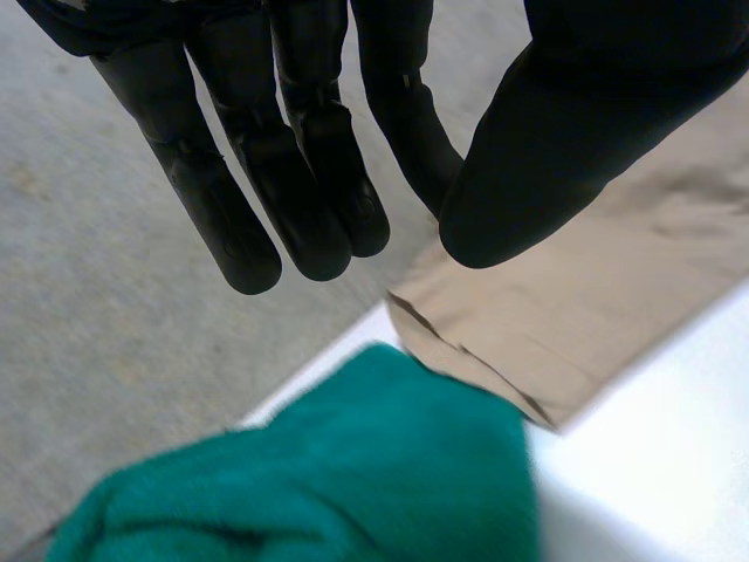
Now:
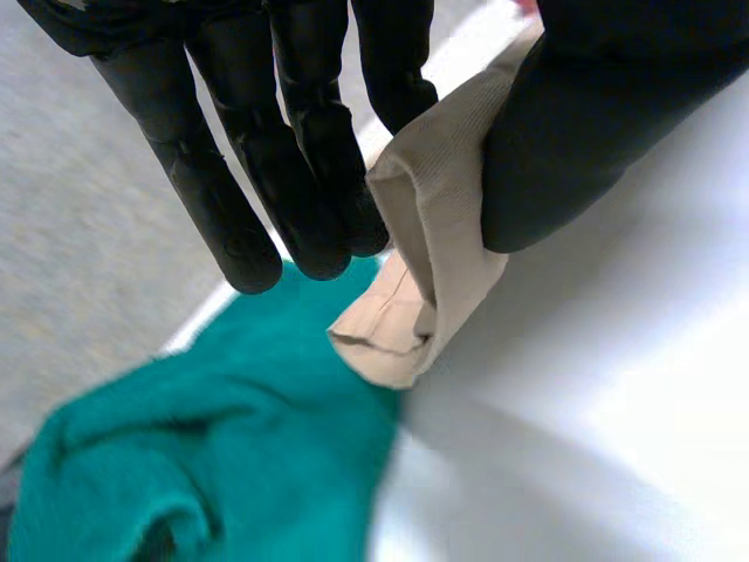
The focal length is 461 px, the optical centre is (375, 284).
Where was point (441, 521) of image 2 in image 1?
out of view
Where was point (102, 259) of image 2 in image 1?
[207, 312]
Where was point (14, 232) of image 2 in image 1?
[134, 275]
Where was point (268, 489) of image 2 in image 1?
out of view
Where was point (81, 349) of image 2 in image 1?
[169, 402]
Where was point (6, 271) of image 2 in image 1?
[119, 312]
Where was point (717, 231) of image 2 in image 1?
out of view
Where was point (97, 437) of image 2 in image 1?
[137, 524]
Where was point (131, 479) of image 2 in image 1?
out of view
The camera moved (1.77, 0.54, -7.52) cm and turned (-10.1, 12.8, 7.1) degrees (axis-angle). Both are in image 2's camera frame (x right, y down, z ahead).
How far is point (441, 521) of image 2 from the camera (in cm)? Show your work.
Match in image 1: out of view, so can't triangulate
Estimated depth ≈ 21.8 cm
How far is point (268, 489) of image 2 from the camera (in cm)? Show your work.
Match in image 1: out of view, so can't triangulate
Estimated depth ≈ 26.9 cm
